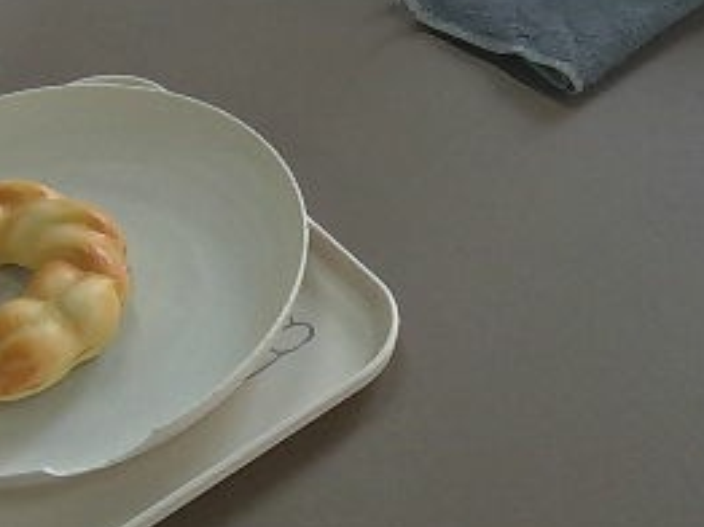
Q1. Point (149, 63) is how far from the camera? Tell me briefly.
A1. The camera sees point (149, 63) at a depth of 0.611m.

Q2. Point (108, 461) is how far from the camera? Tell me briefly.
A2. The camera sees point (108, 461) at a depth of 0.433m.

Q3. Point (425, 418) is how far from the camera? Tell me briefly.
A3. The camera sees point (425, 418) at a depth of 0.455m.

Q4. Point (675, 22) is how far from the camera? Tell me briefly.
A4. The camera sees point (675, 22) at a depth of 0.600m.

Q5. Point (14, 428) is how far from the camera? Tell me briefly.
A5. The camera sees point (14, 428) at a depth of 0.462m.

